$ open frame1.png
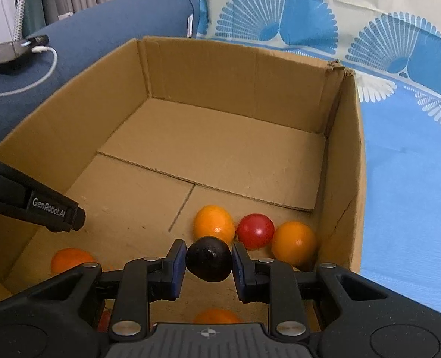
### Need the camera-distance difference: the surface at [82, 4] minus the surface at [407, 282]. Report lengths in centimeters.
~50cm

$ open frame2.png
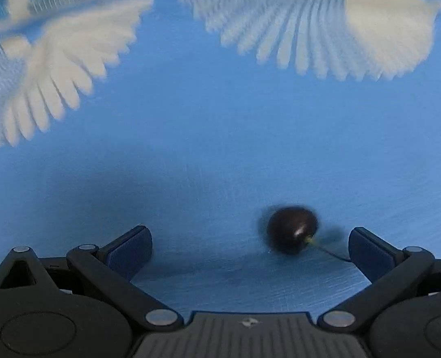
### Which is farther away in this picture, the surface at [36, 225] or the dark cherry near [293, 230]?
the surface at [36, 225]

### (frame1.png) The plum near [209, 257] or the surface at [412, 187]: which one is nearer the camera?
the plum near [209, 257]

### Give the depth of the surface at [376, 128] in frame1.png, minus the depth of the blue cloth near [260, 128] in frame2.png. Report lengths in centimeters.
22cm

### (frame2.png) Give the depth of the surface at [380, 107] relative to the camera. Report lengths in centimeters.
~19cm

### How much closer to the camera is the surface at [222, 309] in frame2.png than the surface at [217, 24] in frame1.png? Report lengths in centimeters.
43cm

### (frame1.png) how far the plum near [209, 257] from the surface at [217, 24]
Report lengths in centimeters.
~59cm

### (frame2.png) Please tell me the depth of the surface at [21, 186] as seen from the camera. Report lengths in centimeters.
~18cm

